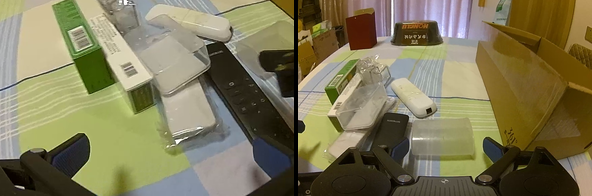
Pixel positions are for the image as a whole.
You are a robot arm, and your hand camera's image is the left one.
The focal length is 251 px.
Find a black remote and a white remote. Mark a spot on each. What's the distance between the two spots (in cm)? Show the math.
Black remote: at (248, 96), depth ≈ 22.8 cm
White remote: at (191, 22), depth ≈ 30.6 cm
Gap in the image plane ≈ 9.8 cm
Depth gap = 30.6 − 22.8 = 7.8 cm
Straight-line distance = √(gap in the image plane² + depth gap²) = √(9.8² + 7.8²) = 12.5 cm
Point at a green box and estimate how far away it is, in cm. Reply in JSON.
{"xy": [81, 42], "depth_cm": 22.8}
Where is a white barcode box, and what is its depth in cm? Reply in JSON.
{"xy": [121, 56], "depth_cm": 23.7}
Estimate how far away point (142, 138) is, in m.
0.22
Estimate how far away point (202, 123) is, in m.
0.20
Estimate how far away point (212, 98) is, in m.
0.25
